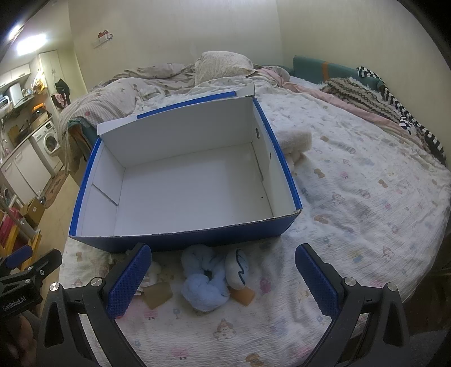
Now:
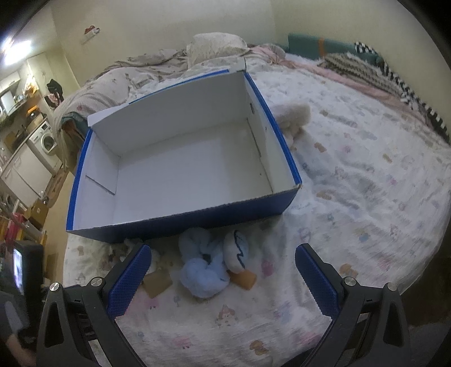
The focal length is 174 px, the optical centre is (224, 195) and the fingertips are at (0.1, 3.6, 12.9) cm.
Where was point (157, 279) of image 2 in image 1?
[158, 291]
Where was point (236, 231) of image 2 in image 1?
[238, 250]
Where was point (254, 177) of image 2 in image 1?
[256, 200]
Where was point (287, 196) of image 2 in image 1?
[287, 220]
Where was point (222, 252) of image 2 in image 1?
[224, 269]
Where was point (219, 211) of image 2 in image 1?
[222, 231]
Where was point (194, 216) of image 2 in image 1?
[198, 235]
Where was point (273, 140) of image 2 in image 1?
[277, 166]
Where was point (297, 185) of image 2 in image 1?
[298, 211]
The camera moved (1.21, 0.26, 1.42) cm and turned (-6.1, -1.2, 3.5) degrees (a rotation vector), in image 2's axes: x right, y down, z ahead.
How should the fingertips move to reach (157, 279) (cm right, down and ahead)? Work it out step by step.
In image 1: (158, 291)
Lens distortion: noticeable, but triangulation still works here
Without the rotation = (158, 291) rotated by (6.1, 1.2, -3.5) degrees = (170, 271)
Disparity in x = 170 - 157 = 13 px
Pixels from centre = 170 - 224 = -54 px
Depth = (focal length * move right - pixels from centre * move ahead) / disparity = (174 * 1.21 - (-54) * 1.42) / 13 = (210.54 - (-76.68)) / 13 = 287.22 / 13 = 22.1 cm
Right of the camera: about -9.8 cm
Down from the camera: about 12.2 cm
Offset = (right, down, depth) - fingertips = (-9.8, 12.2, 22.1) - (0.1, 3.6, 12.9) = (-9.9, 8.6, 9.2) cm
If I closed now, would that point be between the fingertips? no
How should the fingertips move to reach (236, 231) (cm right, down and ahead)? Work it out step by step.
In image 1: (238, 250)
Lens distortion: small
Without the rotation = (238, 250) rotated by (6.1, 1.2, -3.5) degrees = (244, 229)
Disparity in x = 244 - 236 = 8 px, too small to triangulate
Estimated depth: about 22.5 cm
Right of the camera = (x - centre x) * depth / focal length = (236 - 224) * 22.5 / 174 = 1.6 cm
Down from the camera = (y - centre y) * depth / focal length = (231 - 195) * 22.5 / 174 = 4.7 cm
Offset = (right, down, depth) - fingertips = (1.6, 4.7, 22.5) - (0.1, 3.6, 12.9) = (1.5, 1.1, 9.6) cm
If I closed now, would that point be between the fingertips? no
